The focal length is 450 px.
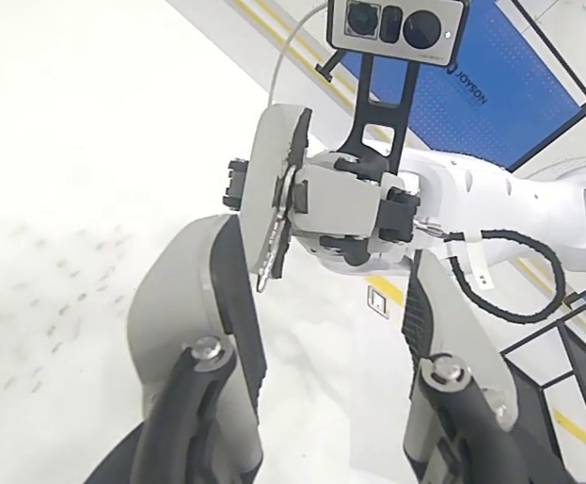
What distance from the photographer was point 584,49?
5.225 meters

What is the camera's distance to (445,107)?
9.848 ft

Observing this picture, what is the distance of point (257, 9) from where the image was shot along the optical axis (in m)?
2.937

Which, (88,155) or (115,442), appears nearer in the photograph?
(115,442)

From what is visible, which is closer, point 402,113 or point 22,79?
point 402,113

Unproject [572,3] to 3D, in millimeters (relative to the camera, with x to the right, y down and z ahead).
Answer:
(3448, -2976, 5265)

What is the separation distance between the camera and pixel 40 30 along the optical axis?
40.8 cm

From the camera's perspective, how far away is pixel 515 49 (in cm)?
269.8

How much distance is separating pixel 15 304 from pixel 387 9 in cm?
24.7

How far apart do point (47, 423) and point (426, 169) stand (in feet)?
0.993

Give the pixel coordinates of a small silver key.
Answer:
(274, 248)

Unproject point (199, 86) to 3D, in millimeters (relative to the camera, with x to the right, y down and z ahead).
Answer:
(-106, -179, 539)

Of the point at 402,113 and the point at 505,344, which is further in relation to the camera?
the point at 505,344

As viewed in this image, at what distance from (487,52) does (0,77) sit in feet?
9.792

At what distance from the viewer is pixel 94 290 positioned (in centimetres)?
29.3

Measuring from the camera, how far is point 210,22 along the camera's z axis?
247.8cm

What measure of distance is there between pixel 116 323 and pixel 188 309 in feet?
0.726

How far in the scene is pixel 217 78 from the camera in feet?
1.919
